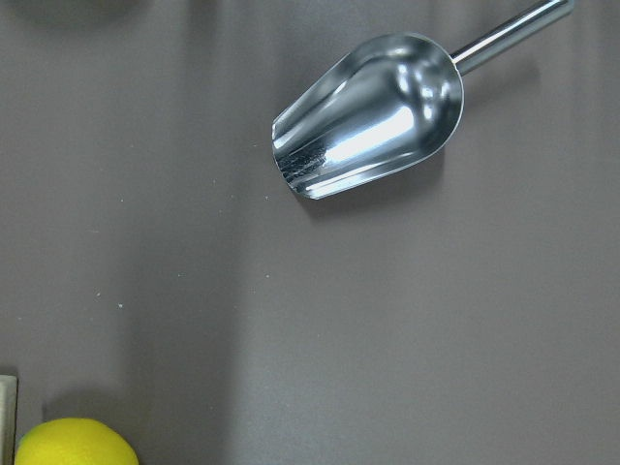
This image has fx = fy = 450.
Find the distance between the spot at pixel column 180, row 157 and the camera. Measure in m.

0.357 meters

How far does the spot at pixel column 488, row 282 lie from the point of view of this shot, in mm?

358 millimeters

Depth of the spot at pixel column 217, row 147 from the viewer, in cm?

35.8 centimeters

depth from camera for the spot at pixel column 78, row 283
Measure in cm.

35.3 centimeters

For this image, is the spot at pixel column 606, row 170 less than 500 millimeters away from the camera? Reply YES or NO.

YES

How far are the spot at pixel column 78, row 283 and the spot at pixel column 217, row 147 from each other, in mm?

153 millimeters

